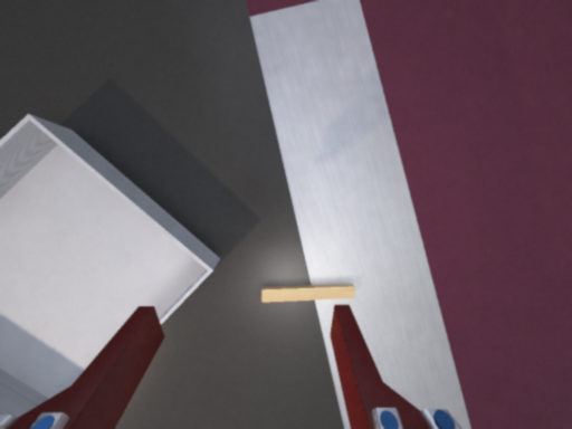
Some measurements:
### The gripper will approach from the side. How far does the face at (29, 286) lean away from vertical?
about 90 degrees

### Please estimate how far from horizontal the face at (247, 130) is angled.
about 0 degrees

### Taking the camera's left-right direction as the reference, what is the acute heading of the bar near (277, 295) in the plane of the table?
about 2 degrees

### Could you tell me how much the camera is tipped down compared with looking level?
about 81 degrees

